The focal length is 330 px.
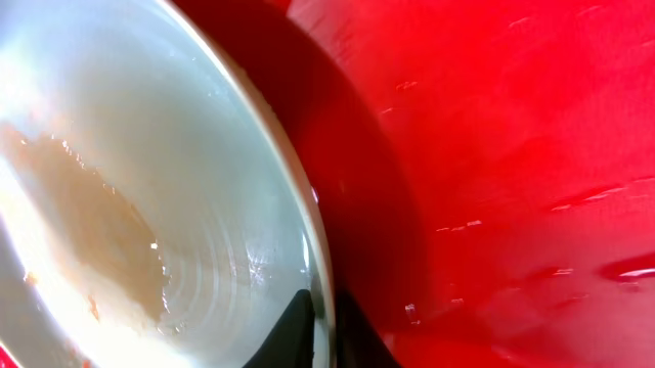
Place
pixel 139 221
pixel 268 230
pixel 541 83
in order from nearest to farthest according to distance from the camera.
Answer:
pixel 541 83 → pixel 268 230 → pixel 139 221

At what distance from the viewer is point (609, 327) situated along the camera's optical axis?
0.074 meters

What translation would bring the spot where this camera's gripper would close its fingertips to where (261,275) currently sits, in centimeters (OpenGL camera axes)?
(-1.9, 0.7, -0.6)

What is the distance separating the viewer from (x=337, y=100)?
0.081 metres

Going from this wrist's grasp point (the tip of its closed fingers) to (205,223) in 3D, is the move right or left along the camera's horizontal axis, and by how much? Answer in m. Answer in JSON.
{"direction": "left", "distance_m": 0.037}

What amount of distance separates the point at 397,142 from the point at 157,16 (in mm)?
72

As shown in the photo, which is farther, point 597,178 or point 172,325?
point 172,325

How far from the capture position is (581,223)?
70mm

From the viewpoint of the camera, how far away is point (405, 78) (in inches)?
2.91

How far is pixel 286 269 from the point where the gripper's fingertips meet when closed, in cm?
1.5

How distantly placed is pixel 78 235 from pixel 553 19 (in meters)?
0.166

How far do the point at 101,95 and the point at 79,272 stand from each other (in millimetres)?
81

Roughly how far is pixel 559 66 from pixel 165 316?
14.3 centimetres

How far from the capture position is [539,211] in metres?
0.072

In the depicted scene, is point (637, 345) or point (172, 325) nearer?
point (637, 345)

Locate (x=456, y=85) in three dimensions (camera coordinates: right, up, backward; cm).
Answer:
(2.8, 2.1, -7.1)

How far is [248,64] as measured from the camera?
0.285 ft

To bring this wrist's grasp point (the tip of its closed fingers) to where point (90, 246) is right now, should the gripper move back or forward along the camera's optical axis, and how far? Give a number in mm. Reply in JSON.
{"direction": "forward", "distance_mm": 36}

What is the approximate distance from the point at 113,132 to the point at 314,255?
0.253 ft

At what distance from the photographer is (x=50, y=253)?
142 mm

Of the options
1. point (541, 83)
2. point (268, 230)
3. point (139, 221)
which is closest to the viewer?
point (541, 83)

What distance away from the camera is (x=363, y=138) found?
0.081 meters

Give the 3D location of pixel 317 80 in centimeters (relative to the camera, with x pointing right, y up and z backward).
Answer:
(-0.2, 2.5, -8.1)

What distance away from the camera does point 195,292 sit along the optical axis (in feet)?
0.377

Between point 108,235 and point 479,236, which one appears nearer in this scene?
point 479,236

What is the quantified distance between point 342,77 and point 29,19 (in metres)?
0.105

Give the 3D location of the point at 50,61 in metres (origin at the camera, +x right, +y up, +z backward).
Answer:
(-0.089, 0.039, -0.107)
